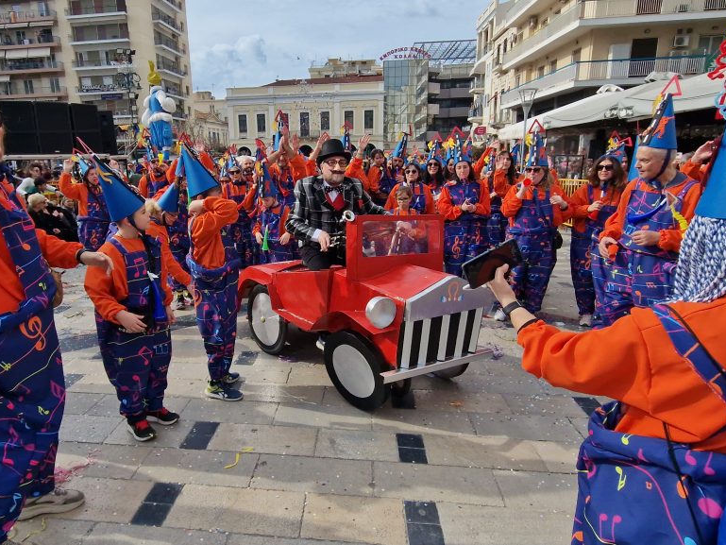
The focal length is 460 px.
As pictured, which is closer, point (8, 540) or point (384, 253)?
point (8, 540)

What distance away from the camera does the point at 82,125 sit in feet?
54.2

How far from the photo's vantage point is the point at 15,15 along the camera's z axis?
4591 cm

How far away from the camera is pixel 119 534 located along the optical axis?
7.86 feet

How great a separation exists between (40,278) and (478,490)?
266 centimetres

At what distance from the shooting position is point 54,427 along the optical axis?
2.21 meters

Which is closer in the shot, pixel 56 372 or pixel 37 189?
pixel 56 372

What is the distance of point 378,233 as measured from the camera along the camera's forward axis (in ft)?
12.2

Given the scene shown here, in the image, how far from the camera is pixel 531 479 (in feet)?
9.66

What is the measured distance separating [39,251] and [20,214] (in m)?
0.19

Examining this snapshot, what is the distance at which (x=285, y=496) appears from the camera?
2723mm

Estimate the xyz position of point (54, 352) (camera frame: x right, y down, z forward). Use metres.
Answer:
(-1.53, 0.40, 2.22)

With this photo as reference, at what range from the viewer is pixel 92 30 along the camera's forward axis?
4607 cm

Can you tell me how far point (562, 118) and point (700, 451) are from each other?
10.2 metres

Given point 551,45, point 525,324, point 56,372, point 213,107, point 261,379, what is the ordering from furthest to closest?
point 213,107
point 551,45
point 261,379
point 56,372
point 525,324

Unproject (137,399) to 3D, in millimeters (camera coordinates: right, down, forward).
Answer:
(-1585, 887, 3173)

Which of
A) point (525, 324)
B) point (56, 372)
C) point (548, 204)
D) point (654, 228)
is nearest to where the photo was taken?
point (525, 324)

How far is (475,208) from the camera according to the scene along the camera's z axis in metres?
6.59

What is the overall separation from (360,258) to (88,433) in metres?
2.41

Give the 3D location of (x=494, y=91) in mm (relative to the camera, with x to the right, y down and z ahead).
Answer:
(11641, -16161, 41660)

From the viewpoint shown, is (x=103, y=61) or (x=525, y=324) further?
(x=103, y=61)

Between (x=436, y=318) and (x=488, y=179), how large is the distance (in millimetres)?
4753

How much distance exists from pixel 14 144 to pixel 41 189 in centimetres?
531
